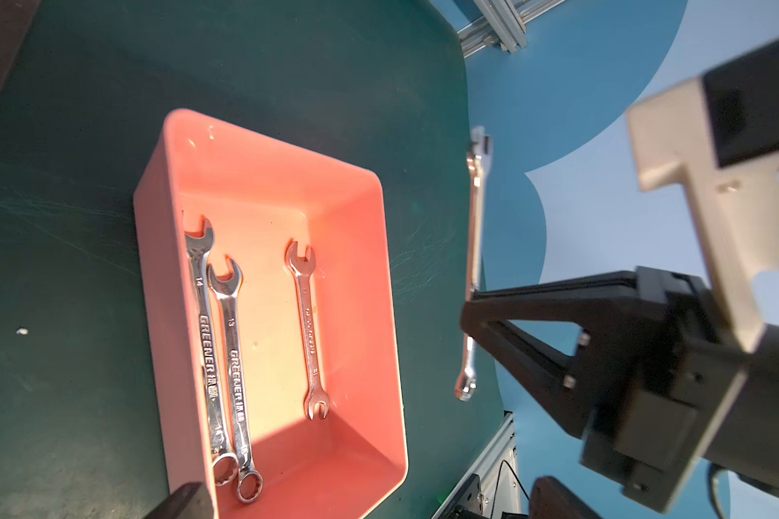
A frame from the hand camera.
Operator: Gripper needs to go left or right to reach the salmon-pink storage box located at (272, 193)? Reply in plain English.
Robot: Measured against the claw, the salmon-pink storage box located at (272, 193) lies left.
Operator: Is the larger wrench located at (197, 244) leftward or rightward of the gripper? Reply in plain English.
Robot: With the gripper as reference, the larger wrench located at (197, 244) sits to the left.
Operator: Does the TCP fall short of the salmon-pink storage box located at (272, 193) after 40 cm along its heading?
Robot: no
Operator: What's the along-axis gap between the gripper tips and the larger wrench located at (197, 244) (cm)? Reply in plain English.
Robot: Counting only the direction the gripper points, the larger wrench located at (197, 244) is ahead of the jaw tips by 14.7 cm.
